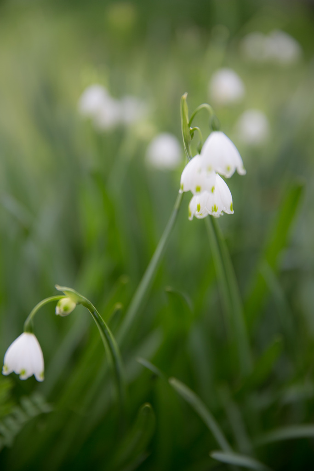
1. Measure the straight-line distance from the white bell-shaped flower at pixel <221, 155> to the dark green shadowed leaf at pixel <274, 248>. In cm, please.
approximately 12.1 centimeters
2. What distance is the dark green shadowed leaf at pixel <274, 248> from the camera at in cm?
approximately 30.8 centimeters
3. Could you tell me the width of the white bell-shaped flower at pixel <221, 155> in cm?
approximately 2.0 centimeters
